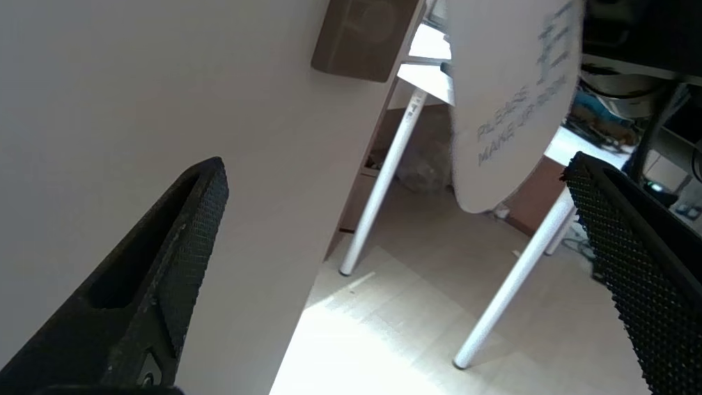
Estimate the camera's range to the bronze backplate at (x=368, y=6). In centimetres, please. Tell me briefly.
The distance between the lens and the bronze backplate at (x=368, y=6) is 35.0 cm.

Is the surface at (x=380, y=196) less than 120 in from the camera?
yes

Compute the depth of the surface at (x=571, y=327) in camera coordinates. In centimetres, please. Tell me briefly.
From the viewpoint of this photo, the surface at (x=571, y=327) is 166.8 cm away.

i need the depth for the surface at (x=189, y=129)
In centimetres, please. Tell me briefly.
In this image, the depth of the surface at (x=189, y=129) is roughly 34.5 cm.

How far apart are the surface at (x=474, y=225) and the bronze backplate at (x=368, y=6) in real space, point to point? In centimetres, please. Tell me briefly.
distance from the surface at (x=474, y=225) to the bronze backplate at (x=368, y=6) is roughly 183.0 cm

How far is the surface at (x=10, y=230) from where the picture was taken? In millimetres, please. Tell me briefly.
The camera sees the surface at (x=10, y=230) at a depth of 315 mm.

